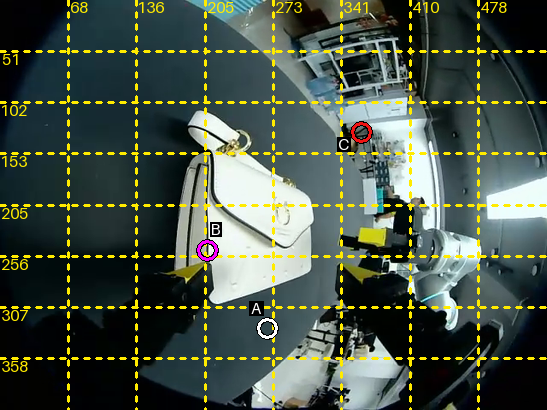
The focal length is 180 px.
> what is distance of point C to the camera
4757 millimetres
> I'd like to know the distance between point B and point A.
238 millimetres
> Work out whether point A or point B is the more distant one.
point A
